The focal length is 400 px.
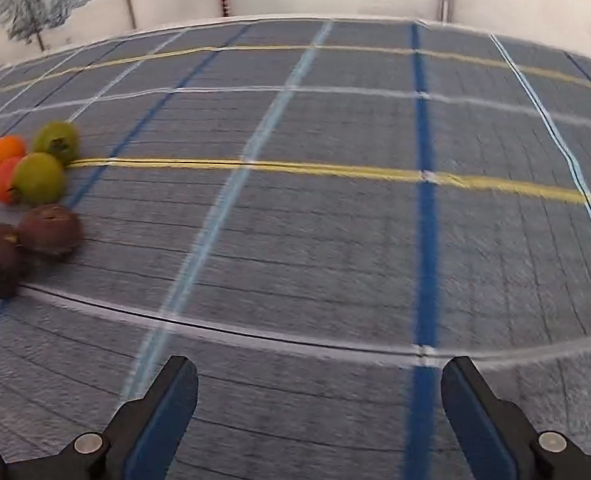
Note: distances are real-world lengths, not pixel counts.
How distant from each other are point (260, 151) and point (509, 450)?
21.8cm

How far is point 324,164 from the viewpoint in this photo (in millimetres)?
231

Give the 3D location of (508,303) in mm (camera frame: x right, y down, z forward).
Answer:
(92, 27, 153)

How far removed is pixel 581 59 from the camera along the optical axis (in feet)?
1.255

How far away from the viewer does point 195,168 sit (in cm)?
24.0

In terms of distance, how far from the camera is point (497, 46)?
0.388 meters

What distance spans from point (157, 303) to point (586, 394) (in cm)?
18.6

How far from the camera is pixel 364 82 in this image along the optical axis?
12.22 inches

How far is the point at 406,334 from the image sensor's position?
5.84 inches

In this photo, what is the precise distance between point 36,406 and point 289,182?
17.4 centimetres

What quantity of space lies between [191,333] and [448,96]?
26.1 cm

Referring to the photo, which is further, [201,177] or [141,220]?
[201,177]

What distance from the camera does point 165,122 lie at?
291mm

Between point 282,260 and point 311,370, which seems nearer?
point 311,370

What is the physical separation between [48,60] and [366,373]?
28.46 inches

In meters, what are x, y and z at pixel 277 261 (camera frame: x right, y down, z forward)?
(-0.008, 0.010, 0.181)

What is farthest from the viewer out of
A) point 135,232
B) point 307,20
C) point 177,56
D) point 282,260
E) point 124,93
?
point 307,20

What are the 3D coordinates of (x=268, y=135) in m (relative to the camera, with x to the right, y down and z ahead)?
(-0.018, -0.070, 0.260)

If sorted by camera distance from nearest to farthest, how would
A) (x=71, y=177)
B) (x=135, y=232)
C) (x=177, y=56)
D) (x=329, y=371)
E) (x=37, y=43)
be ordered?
(x=329, y=371)
(x=135, y=232)
(x=71, y=177)
(x=177, y=56)
(x=37, y=43)

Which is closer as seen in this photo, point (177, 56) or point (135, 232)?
point (135, 232)

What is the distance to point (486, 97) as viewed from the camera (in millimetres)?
287

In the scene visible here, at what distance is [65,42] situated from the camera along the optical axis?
1.206 metres

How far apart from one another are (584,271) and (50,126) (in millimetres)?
355
